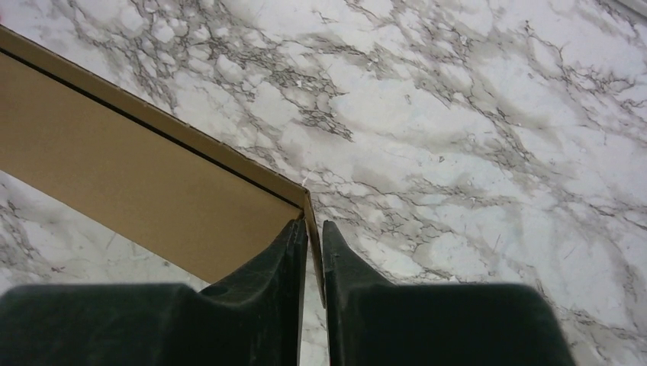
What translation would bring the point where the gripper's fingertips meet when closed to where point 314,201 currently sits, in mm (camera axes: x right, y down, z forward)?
(-7, -1, 219)

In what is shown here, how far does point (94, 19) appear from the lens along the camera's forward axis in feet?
1.28

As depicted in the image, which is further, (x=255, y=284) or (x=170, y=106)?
(x=170, y=106)

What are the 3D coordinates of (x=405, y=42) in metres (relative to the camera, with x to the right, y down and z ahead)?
(0.096, -0.171, 0.394)

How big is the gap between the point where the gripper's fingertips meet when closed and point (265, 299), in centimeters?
8.6

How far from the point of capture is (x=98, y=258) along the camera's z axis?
1.170 ft

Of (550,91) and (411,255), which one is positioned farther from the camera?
(550,91)

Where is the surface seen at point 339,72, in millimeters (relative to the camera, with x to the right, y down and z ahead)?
(16, -133, 387)

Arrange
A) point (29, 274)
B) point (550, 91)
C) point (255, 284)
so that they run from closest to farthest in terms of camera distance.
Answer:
point (255, 284) → point (29, 274) → point (550, 91)

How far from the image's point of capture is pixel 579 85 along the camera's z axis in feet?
1.28

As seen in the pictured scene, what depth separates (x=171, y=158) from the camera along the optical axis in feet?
0.63

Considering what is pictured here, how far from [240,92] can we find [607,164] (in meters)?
0.43

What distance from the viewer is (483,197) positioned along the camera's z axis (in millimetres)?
372

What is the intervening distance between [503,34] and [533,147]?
14.2 cm

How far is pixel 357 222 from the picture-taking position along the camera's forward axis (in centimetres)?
36.6

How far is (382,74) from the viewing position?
0.39m

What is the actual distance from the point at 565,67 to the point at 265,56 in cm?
36.0

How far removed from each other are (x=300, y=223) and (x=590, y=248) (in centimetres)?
39.0

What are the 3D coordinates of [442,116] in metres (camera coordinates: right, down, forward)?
(0.135, -0.080, 0.383)

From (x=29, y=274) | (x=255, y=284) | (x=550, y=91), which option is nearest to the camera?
(x=255, y=284)

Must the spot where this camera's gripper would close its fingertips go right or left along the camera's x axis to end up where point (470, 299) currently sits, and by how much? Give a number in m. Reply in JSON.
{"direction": "right", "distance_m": 0.019}

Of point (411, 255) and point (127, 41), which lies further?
point (127, 41)

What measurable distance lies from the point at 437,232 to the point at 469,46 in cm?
22.8

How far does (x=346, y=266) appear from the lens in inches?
3.51

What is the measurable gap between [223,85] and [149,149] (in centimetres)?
21.4

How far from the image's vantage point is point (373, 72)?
0.39 meters

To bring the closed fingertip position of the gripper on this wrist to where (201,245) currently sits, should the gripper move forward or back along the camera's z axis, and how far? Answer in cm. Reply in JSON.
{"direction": "forward", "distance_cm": 4.4}
